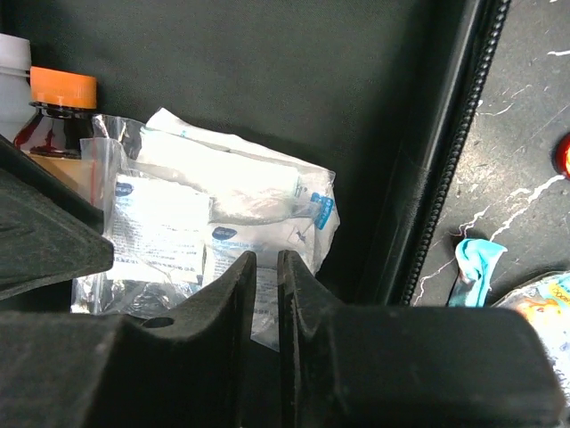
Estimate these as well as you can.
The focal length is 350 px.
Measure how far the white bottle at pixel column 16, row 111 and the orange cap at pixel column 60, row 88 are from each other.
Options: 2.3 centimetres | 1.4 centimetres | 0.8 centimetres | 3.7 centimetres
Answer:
3.7 centimetres
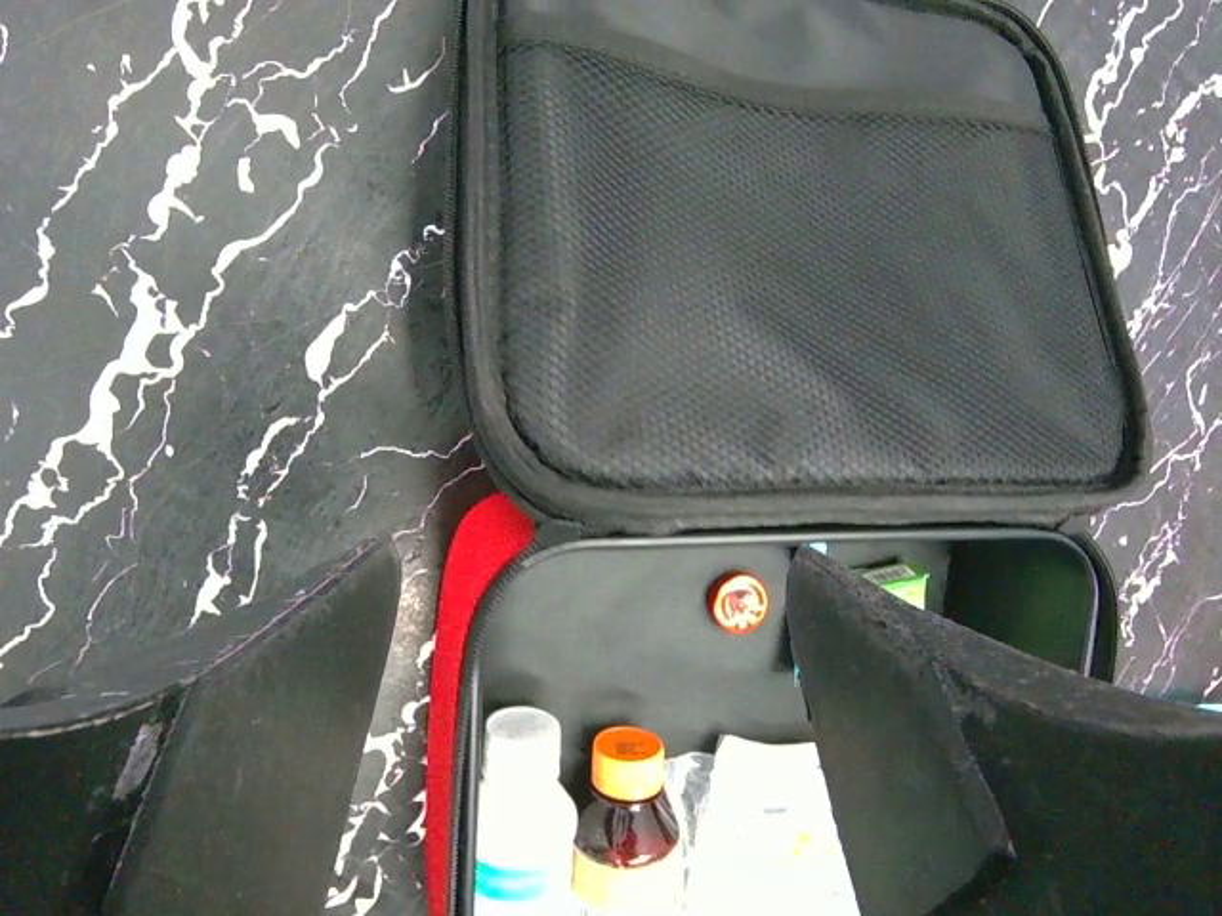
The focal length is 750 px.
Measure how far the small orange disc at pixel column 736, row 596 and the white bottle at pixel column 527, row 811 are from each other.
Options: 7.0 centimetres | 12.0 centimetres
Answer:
12.0 centimetres
